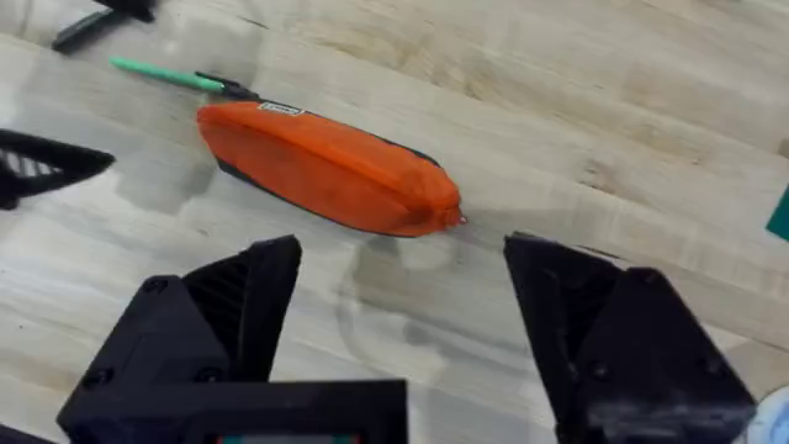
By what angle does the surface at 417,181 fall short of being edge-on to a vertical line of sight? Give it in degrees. Approximately 40 degrees
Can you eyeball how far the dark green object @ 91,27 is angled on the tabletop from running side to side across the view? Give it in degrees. Approximately 31 degrees
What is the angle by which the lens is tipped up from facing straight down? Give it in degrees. Approximately 0 degrees
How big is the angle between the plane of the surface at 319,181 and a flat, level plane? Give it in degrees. Approximately 51 degrees
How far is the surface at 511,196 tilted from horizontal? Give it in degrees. Approximately 0 degrees
